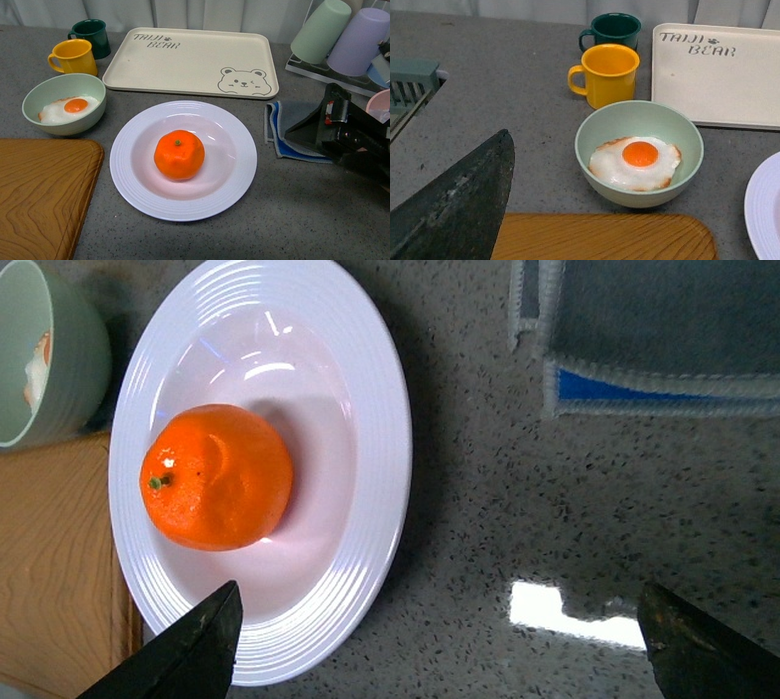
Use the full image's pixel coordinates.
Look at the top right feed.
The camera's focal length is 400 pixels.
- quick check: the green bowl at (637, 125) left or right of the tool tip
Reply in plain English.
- Going by the photo, left.
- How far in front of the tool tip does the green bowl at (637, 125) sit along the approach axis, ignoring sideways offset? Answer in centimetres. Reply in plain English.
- Close to 29.6 centimetres.
